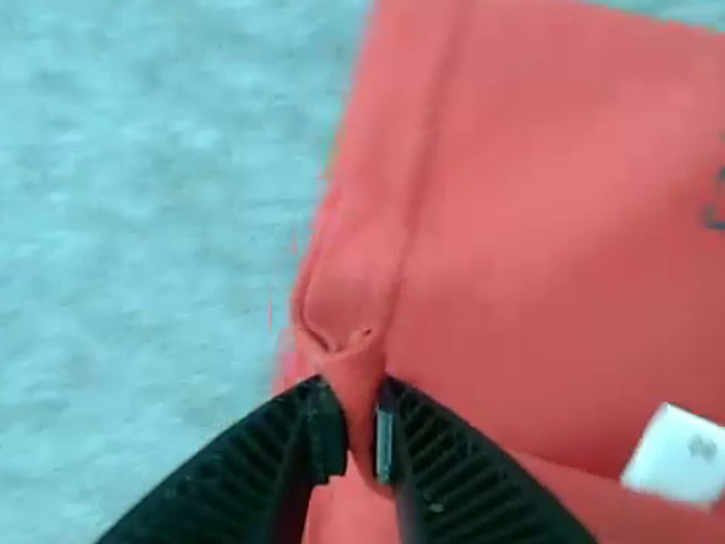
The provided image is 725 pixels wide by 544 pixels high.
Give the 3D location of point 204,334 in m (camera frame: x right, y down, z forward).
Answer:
(-0.040, 0.016, 0.181)

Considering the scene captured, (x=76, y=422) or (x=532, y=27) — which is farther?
(x=76, y=422)

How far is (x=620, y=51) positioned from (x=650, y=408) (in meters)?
0.082

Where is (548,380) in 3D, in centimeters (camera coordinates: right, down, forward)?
(4.3, 2.5, 16.1)

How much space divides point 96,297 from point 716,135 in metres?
0.155

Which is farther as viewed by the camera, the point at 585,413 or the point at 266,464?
the point at 585,413

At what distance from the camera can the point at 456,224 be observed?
16.3cm

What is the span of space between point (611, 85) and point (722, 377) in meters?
0.070

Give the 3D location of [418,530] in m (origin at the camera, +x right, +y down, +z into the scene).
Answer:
(0.007, 0.034, 0.091)

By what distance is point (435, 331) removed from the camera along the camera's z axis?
0.163 metres

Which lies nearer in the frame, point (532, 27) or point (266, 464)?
point (266, 464)

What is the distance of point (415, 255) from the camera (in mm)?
164

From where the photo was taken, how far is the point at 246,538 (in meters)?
0.089

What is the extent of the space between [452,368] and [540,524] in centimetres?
7.4

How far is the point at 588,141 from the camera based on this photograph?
160 mm

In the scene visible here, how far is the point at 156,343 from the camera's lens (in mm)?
182

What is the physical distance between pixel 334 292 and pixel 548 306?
0.163 ft

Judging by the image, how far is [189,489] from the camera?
0.323 ft

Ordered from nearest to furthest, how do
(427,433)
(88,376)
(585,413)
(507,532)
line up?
(507,532) < (427,433) < (585,413) < (88,376)

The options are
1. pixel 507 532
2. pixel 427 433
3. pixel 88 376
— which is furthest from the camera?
pixel 88 376

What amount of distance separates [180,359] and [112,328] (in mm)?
20

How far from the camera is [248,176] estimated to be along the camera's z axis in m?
0.178

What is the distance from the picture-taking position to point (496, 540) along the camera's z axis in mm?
87
